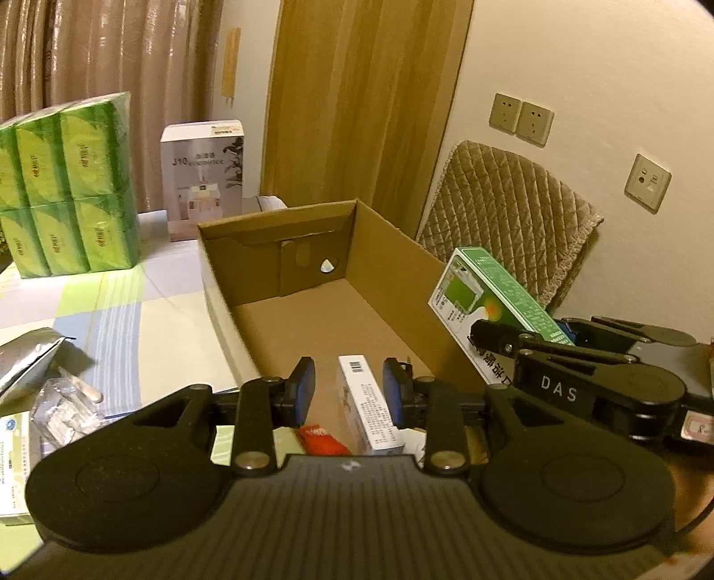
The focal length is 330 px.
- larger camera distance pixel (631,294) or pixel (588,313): Pixel (588,313)
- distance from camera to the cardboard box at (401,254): 384 millimeters
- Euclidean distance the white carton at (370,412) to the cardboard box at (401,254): 190 millimeters
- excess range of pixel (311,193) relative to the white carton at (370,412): 498 millimeters
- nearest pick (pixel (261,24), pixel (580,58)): Pixel (580,58)
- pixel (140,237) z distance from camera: 508 millimeters
